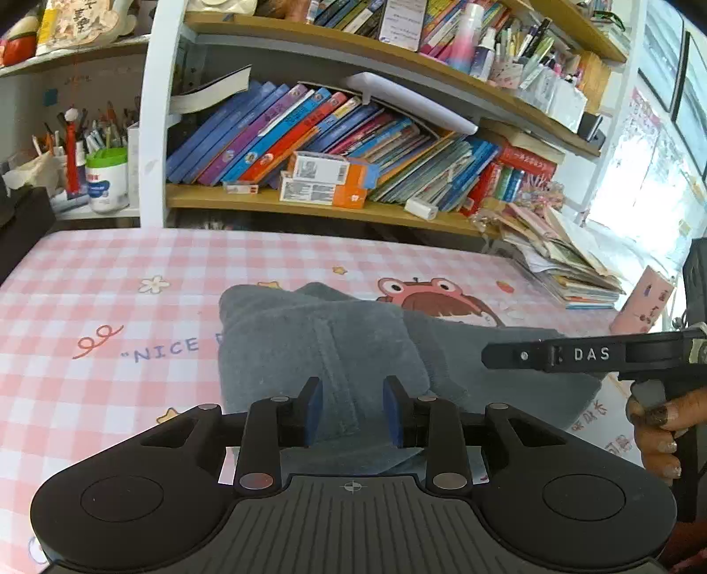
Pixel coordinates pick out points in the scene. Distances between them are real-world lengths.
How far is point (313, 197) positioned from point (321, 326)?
1.108 ft

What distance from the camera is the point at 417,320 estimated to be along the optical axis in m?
0.288

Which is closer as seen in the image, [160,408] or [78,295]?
[160,408]

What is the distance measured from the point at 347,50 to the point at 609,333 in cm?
71.7

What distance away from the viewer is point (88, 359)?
22.6cm

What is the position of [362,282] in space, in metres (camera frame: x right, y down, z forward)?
(0.010, -0.031, 0.440)

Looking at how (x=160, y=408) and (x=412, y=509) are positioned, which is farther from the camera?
(x=160, y=408)

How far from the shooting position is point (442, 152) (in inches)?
23.28

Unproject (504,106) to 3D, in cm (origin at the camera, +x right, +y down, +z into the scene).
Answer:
(30.9, -40.9, 53.9)

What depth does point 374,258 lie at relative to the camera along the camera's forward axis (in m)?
0.506

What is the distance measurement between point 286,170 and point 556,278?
537 mm

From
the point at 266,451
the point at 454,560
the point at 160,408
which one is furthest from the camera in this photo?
the point at 160,408

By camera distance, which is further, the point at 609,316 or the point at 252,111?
the point at 609,316

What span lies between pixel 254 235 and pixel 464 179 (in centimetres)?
45.2

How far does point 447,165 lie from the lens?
611mm

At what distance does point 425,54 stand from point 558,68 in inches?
11.17

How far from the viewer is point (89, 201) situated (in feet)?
1.362

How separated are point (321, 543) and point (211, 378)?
9.59 inches

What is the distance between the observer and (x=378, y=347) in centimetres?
25.4

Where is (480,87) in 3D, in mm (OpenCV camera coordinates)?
(217, -376, 450)

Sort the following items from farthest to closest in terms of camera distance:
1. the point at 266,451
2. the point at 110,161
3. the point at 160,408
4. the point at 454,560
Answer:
the point at 110,161
the point at 160,408
the point at 266,451
the point at 454,560

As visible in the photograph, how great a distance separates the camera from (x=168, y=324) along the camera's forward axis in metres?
0.290

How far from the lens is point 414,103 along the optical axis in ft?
1.402
